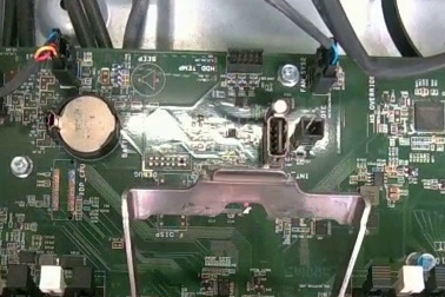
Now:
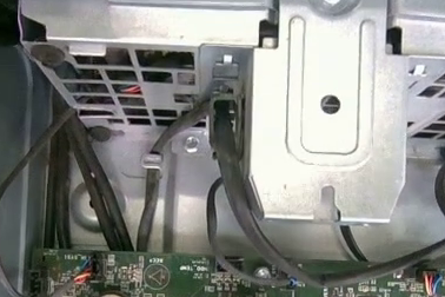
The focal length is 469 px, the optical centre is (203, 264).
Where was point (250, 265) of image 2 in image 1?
[271, 64]
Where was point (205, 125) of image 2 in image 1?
out of view
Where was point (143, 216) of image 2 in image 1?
[129, 18]
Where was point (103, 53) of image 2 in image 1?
out of view
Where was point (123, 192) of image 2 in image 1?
out of view
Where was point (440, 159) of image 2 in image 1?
out of view
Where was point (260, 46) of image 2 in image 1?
out of view
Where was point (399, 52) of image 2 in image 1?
out of view
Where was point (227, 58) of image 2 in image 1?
out of view
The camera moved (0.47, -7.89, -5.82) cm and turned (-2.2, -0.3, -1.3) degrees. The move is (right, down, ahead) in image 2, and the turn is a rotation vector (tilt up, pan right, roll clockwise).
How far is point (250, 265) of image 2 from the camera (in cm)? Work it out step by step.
In image 1: (271, 64)
Lens distortion: small
With the camera's turn undone = (271, 64) rotated by (2.2, 0.3, 1.3) degrees = (280, 44)
Parallax in y = 44 - 265 = -221 px
Pixels from centre = 44 - 264 = -220 px
Depth = (focal length · move down - pixels from centre · move ahead) / parallax = (469 · (-7.89) - (-220) · (-5.82)) / (-221) = (-3700.41 - 1280.4) / (-221) = -4980.81 / (-221) = 22.5 cm
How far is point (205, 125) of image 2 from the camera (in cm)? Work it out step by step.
In image 1: out of view, so can't triangulate
Depth ≈ 22.9 cm
